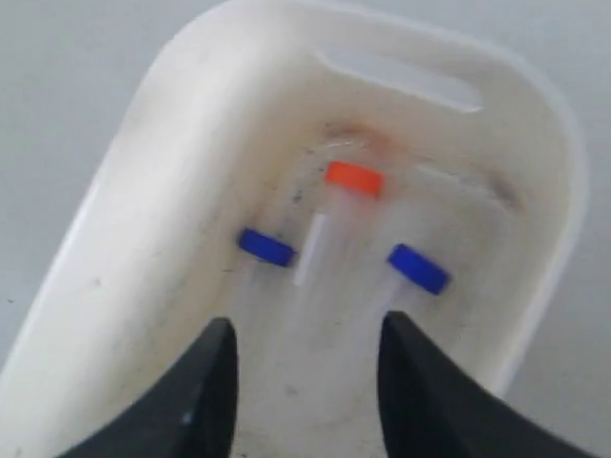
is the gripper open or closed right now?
The gripper is open, with a clear gap between its two fingers.
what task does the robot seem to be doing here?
It seems to be picking small items out of, or placing them into, a white container.
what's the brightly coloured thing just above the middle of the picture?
a small orange-red block or cap
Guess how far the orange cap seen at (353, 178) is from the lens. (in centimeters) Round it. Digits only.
32
